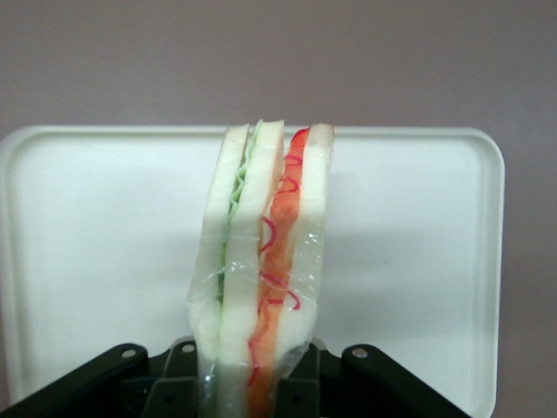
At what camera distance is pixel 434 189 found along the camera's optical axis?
280 millimetres

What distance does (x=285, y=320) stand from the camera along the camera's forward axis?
0.360ft

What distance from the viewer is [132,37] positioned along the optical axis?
0.238 meters

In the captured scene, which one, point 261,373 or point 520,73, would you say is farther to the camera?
point 520,73

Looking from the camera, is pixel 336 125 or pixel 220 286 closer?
pixel 220 286

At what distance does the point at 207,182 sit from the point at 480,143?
0.229m

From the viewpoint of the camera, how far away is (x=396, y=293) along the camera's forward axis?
28.1 centimetres

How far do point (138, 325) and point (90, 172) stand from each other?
117mm

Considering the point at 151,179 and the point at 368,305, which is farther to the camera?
the point at 368,305

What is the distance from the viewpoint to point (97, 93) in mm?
237

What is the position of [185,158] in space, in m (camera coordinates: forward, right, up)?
(0.248, -0.070, 0.040)

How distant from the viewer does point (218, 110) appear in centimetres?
25.1

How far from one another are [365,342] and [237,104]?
8.56 inches

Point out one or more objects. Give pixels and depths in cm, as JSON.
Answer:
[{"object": "tray", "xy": [95, 245], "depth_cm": 24.3}, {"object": "sandwich", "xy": [261, 278], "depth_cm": 11.7}]

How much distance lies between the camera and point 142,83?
0.241 metres

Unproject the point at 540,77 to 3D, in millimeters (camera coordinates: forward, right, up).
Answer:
(288, 222, 117)

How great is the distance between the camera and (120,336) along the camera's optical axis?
0.250m

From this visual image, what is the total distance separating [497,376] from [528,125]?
225 millimetres
